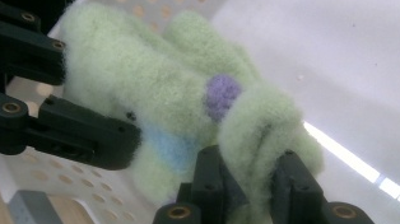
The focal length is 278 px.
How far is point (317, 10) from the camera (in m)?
0.195
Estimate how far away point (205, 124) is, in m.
0.091
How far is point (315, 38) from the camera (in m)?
0.189
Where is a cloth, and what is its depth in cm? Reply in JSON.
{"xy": [172, 97], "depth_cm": 9.7}
